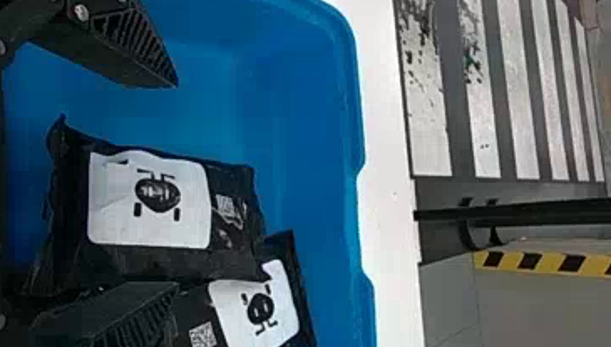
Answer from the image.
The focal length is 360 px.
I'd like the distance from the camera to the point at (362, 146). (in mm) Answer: 273 mm
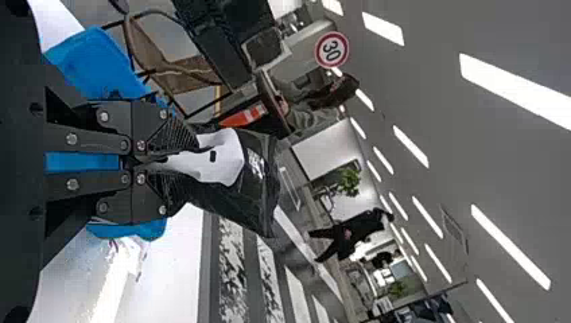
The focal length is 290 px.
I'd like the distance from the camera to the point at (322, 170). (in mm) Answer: 7950 mm
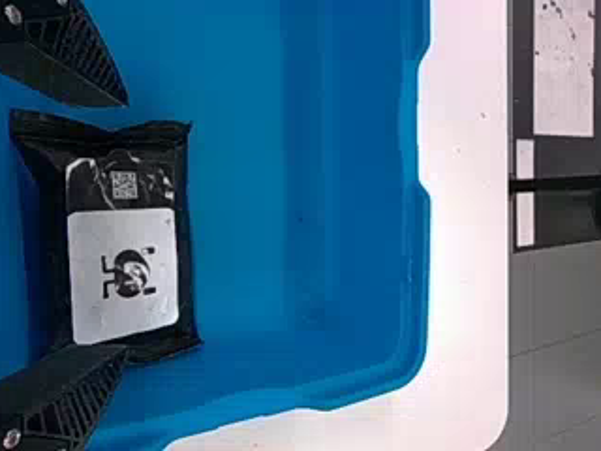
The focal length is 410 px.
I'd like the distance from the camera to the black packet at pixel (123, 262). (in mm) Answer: 203 mm
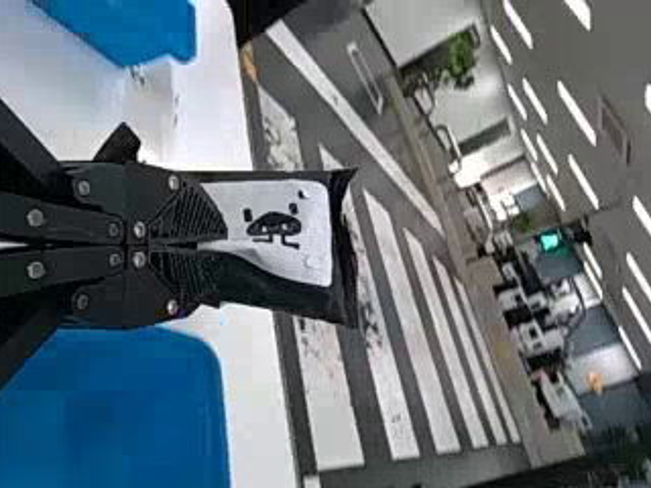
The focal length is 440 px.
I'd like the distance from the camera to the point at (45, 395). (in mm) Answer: 285 mm
